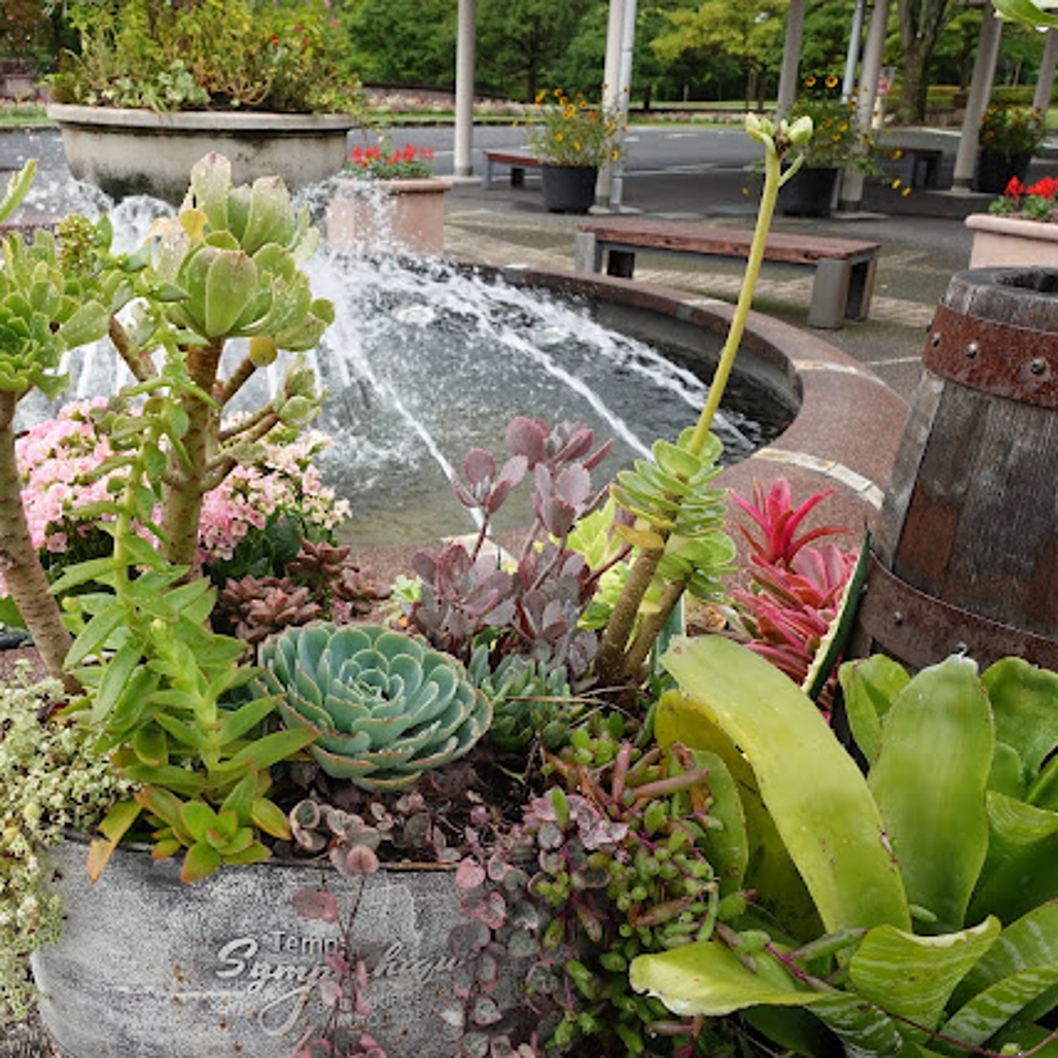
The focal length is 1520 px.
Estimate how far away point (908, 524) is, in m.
1.325
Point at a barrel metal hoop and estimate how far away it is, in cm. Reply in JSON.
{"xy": [997, 640], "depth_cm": 123.3}
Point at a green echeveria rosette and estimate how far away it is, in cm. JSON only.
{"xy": [372, 702], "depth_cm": 102.1}
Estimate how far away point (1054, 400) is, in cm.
117.5
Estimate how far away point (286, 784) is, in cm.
110.1
